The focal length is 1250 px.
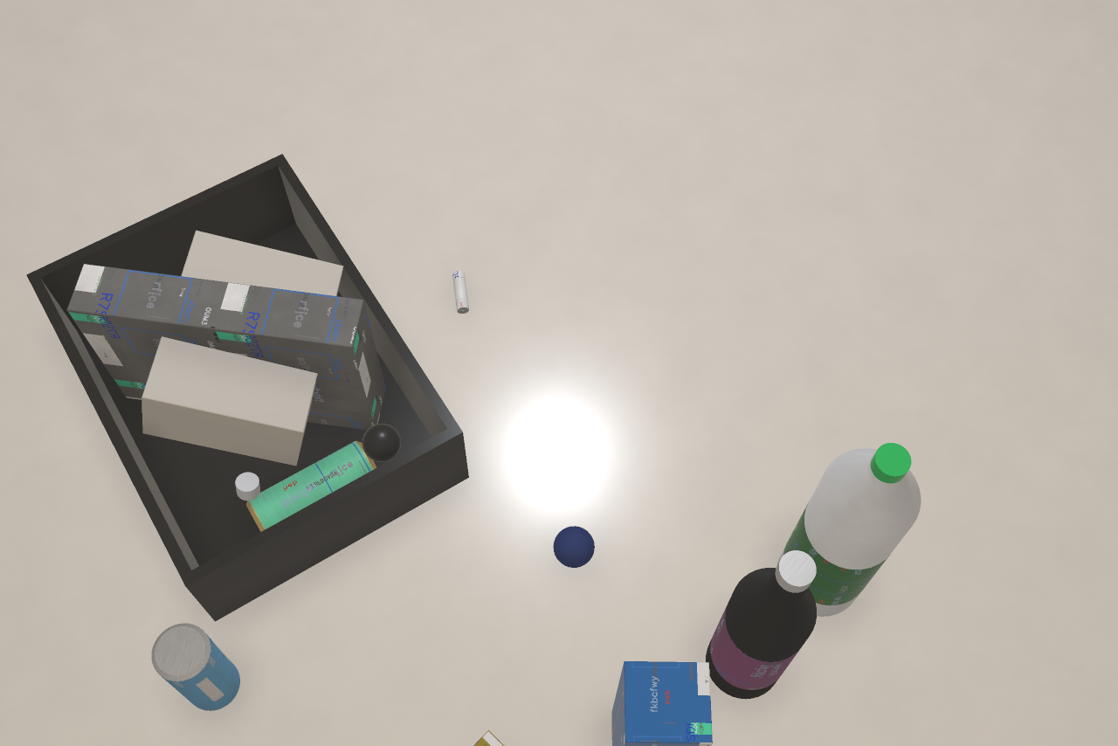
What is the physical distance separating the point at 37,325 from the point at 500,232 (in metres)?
0.542

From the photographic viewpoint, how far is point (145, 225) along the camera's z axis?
4.441ft

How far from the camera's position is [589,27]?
164.4cm

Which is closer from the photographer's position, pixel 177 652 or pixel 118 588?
pixel 177 652

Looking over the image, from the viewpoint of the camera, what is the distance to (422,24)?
164.3 cm

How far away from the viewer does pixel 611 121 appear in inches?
62.00

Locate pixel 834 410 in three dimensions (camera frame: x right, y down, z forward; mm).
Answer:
(307, 41, 1398)

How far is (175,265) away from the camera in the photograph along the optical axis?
1433 millimetres

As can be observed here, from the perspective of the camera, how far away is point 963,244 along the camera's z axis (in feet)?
4.919

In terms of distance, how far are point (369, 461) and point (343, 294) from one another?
229 mm

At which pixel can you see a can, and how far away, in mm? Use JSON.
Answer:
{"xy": [196, 666], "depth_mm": 1126}

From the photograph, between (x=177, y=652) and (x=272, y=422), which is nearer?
(x=177, y=652)

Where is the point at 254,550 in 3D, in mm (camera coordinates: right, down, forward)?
(-290, 170, 1196)

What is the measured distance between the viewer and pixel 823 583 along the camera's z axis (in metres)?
1.204

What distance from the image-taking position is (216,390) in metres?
1.225

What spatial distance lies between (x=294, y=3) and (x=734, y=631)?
1033 mm

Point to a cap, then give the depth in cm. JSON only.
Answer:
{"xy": [247, 486], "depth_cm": 127.6}

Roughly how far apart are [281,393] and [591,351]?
1.199ft

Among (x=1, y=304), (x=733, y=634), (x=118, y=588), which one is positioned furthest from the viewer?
(x=1, y=304)
